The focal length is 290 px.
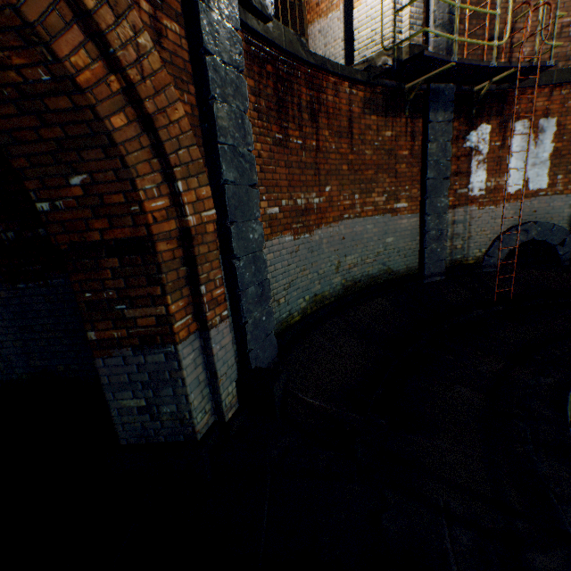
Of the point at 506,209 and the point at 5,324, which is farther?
the point at 506,209

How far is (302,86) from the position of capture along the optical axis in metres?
4.42

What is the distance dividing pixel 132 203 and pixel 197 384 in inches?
71.1

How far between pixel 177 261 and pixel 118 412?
65.5 inches

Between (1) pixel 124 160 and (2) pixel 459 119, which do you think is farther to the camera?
(2) pixel 459 119

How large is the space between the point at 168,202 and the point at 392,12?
6236mm

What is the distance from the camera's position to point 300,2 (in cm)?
741

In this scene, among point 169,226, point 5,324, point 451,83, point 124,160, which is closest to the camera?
point 124,160

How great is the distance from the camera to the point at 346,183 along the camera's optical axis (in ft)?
18.1

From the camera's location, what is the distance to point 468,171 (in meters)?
6.88

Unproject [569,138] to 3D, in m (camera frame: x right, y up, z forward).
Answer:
(6.70, 3.46, 6.73)

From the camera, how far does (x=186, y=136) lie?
8.06 feet

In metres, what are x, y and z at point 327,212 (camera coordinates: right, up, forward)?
(0.78, 1.34, 5.26)

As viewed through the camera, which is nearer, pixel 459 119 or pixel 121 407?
pixel 121 407

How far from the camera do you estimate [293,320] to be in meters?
4.79

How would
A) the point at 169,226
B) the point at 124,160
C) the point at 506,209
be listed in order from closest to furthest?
the point at 124,160, the point at 169,226, the point at 506,209

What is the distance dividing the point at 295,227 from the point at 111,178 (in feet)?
9.47

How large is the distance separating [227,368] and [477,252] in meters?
7.34

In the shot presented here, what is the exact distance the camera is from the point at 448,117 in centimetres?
622

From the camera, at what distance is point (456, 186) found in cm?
692

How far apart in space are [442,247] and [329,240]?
11.2ft

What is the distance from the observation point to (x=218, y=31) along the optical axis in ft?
9.05

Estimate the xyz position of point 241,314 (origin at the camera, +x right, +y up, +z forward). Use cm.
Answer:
(-52, -34, 333)
